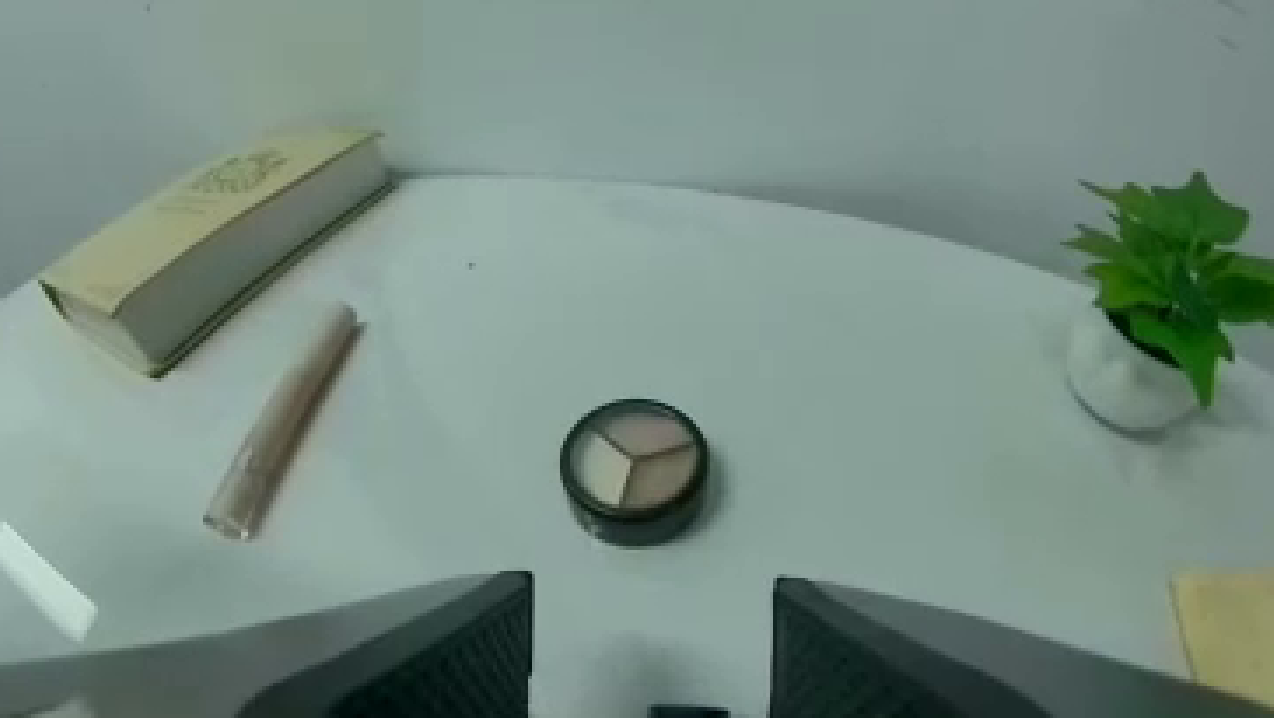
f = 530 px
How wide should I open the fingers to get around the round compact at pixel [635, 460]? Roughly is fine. 5 centimetres
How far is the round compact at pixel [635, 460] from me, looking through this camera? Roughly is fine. 17 centimetres
